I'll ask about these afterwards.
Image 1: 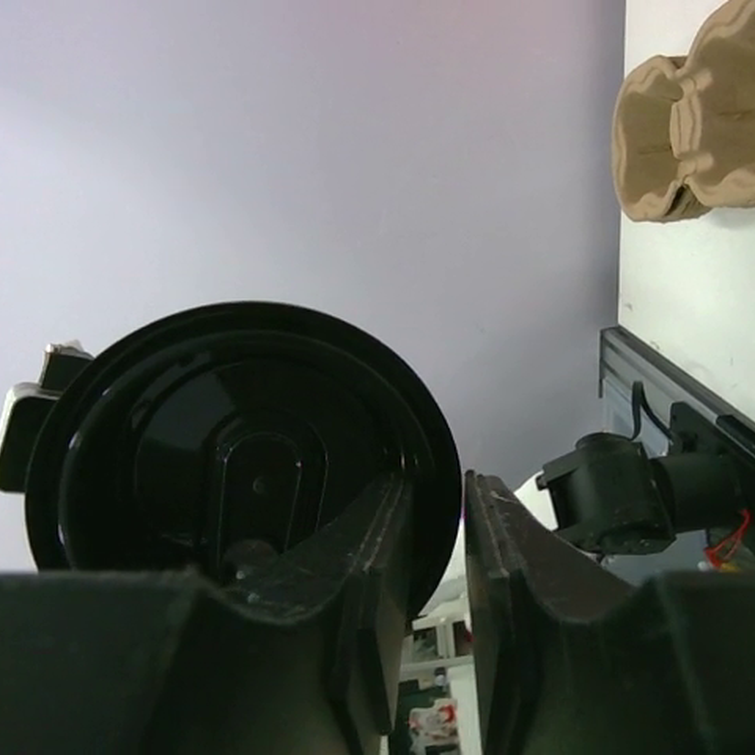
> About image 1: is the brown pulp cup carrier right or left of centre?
right
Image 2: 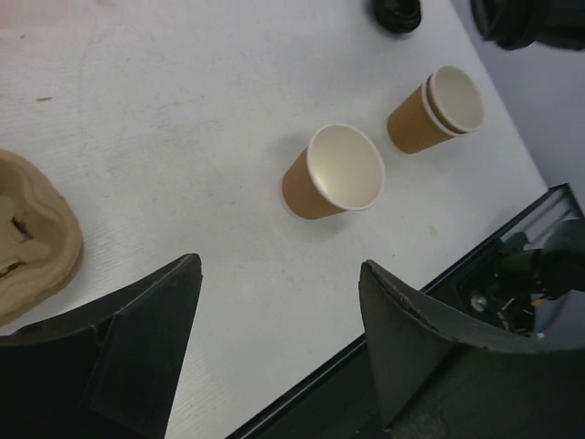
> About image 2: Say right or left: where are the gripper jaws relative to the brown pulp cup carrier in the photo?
right
